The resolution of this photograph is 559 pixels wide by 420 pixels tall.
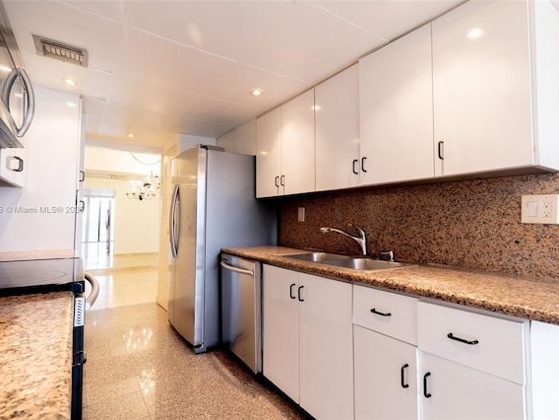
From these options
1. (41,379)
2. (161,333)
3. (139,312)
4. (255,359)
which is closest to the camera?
(41,379)

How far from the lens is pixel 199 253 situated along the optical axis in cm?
272

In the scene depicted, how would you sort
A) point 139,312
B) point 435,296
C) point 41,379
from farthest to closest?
point 139,312 > point 435,296 > point 41,379

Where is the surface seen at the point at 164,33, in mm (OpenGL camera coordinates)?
(-656, 1006, -1695)

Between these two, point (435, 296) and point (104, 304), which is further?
point (104, 304)

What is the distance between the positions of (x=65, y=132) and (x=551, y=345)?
130 inches

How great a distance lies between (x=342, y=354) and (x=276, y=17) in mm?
1770

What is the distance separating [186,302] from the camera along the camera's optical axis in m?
2.85

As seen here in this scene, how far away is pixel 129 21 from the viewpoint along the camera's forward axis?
5.22ft

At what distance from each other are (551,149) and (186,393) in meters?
2.42

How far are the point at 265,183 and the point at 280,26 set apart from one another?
1.45 m

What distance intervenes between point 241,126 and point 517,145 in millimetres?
2634

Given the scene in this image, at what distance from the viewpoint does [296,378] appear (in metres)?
1.82

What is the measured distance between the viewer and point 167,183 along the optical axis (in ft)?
13.0

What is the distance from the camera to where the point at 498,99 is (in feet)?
4.30

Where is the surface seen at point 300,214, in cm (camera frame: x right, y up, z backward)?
(20, -4, -289)

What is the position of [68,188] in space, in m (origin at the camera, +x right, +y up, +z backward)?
(-1.82, 0.18, -2.54)

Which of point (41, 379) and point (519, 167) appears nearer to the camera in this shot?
point (41, 379)

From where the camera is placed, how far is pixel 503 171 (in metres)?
1.36

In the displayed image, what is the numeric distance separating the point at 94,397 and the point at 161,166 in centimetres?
326

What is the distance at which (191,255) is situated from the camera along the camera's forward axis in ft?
9.14

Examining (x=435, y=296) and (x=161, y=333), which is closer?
(x=435, y=296)

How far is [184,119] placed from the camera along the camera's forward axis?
10.4 feet
